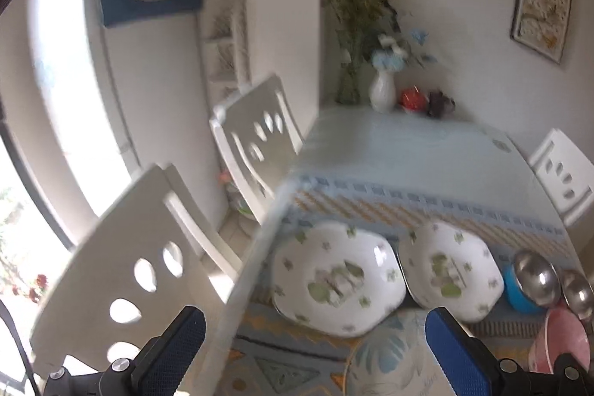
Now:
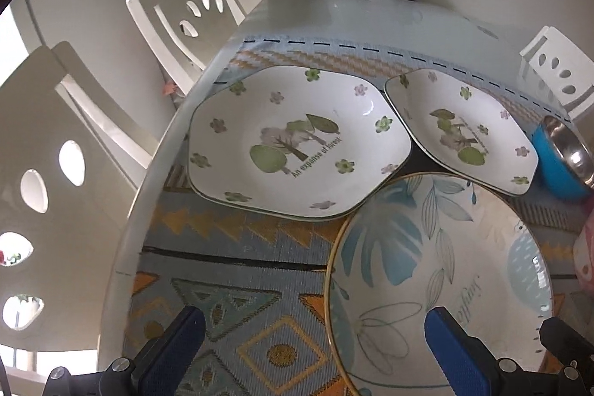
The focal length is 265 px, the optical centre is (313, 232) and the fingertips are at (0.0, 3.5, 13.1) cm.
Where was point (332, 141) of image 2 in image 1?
[358, 284]
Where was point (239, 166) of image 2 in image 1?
[301, 296]
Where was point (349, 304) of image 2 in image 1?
[356, 382]
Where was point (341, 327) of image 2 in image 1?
[351, 392]
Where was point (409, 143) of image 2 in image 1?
[404, 291]
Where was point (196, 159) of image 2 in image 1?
[276, 289]
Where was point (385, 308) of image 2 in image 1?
[377, 385]
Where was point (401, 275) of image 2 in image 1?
[389, 368]
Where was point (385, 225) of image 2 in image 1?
[383, 340]
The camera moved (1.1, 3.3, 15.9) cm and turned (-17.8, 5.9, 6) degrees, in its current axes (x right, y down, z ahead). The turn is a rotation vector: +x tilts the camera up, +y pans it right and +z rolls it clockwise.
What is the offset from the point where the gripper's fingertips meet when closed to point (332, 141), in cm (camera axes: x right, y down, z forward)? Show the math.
Same point in image 1: (358, 284)
Lens distortion: too large to triangulate
Depth by eye: about 23.4 cm
Right of the camera: about 1.7 cm
Down from the camera: about -8.4 cm
From the fingertips = (right, down, depth) - fingertips = (1.7, -8.4, 23.4) - (0.0, 3.5, 13.1) = (1.7, -11.9, 10.3) cm
If I closed now, would that point be between the fingertips? no
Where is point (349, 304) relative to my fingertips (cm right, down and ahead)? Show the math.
Same point in image 1: (356, 382)
Lens distortion: too large to triangulate
Depth by eye: about 16.5 cm
Right of the camera = (x - centre x) * depth / focal length = (349 - 313) * 16.5 / 265 = 2.2 cm
Down from the camera = (y - centre y) * depth / focal length = (304 - 232) * 16.5 / 265 = 4.5 cm
From the fingertips = (right, down, depth) - fingertips = (2.2, 4.5, 16.5) - (0.0, 3.5, 13.1) = (2.2, 1.0, 3.4) cm
If I closed now, would that point be between the fingertips? no
